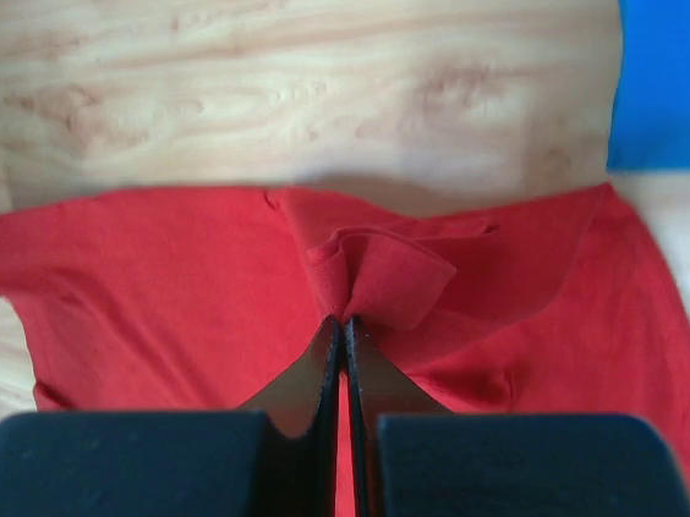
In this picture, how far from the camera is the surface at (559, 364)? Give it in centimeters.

23.8 centimeters

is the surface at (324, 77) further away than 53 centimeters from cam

no

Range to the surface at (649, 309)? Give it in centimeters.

21.1 centimeters

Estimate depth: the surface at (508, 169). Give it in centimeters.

23.0 centimeters

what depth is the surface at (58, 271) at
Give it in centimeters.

42.0 centimeters

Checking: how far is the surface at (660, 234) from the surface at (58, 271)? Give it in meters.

0.450 meters

